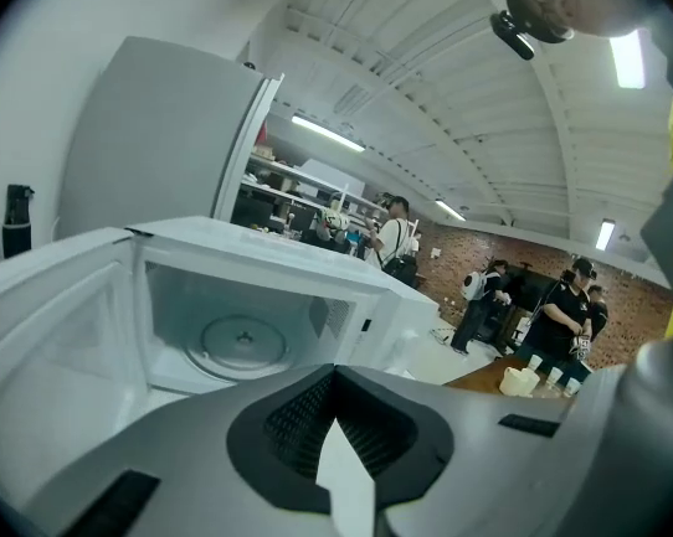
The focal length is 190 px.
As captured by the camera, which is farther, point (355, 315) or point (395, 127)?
point (395, 127)

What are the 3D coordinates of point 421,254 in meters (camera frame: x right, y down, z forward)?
(2.570, -0.417, 5.366)

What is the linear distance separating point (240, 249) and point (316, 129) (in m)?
2.879

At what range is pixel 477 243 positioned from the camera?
13.323 ft

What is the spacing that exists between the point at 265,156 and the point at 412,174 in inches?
116.77

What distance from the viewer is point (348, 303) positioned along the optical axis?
0.291m

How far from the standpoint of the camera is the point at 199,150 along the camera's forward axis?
39.4 cm

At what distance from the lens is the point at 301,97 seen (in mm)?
2192

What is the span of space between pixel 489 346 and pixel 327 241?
4.114 meters

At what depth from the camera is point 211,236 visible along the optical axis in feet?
0.749

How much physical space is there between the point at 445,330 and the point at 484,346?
967mm

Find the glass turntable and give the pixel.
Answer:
[240,342]

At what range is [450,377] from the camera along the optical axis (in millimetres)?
1959

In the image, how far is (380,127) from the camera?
2.439 meters

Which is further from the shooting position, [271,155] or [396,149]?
[396,149]

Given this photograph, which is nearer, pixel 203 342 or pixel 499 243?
pixel 203 342

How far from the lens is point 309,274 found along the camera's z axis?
0.228 m

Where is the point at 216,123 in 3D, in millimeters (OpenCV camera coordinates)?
(-332, -404, 390)
